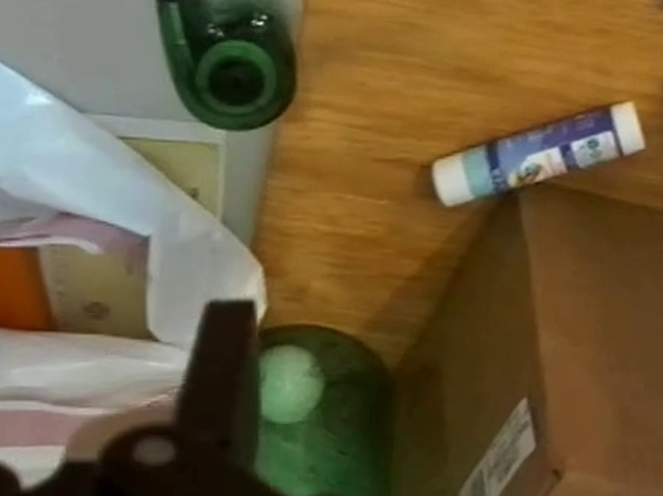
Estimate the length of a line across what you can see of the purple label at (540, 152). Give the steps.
Actual span ≈ 5.8 cm
Edges: (488, 168), (614, 131)
Span in the image = √((614 − 488)² + (168 − 131)²) = 131 px
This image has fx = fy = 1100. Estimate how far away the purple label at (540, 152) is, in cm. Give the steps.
Depth = focal length × actual span ÷ span in the image = 1100 × 5.8 ÷ 131 = 48.7 cm
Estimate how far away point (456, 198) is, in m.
0.508
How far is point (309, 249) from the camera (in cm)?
56.8
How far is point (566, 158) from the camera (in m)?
0.491
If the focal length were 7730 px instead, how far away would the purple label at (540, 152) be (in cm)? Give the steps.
Depth = focal length × actual span ÷ span in the image = 7730 × 5.8 ÷ 131 = 342.2 cm
